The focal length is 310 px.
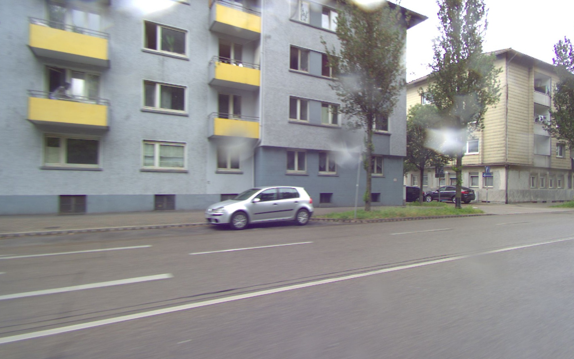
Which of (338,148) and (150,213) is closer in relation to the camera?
(150,213)

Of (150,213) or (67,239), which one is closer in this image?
(67,239)

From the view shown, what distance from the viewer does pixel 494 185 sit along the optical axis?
2768cm

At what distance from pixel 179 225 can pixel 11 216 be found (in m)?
6.48

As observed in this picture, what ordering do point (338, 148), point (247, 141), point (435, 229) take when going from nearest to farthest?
point (435, 229)
point (247, 141)
point (338, 148)

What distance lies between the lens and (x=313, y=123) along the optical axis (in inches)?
685

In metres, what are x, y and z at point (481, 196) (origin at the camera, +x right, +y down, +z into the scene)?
(18.41, 1.56, 28.73)

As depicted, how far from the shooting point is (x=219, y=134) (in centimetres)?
1530

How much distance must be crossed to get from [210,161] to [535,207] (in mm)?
23178

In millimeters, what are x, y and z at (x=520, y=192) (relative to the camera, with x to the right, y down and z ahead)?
(21964, 1194, 28485)

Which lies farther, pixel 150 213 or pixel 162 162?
pixel 162 162

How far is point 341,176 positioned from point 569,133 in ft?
70.8

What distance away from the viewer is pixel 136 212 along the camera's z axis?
1404 centimetres

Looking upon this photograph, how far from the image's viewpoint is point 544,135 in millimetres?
30700

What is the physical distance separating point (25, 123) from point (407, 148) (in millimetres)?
22560

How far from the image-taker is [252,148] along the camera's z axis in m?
17.0

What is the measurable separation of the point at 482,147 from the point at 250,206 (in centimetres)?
2687

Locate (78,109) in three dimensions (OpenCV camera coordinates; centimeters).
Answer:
(-834, -270, 1253)

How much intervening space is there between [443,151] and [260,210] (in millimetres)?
16970

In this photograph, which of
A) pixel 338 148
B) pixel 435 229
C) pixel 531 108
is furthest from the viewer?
pixel 531 108

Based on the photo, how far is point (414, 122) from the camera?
22245mm

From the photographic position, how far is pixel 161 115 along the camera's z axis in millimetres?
14979

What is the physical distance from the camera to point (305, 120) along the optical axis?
57.1 ft
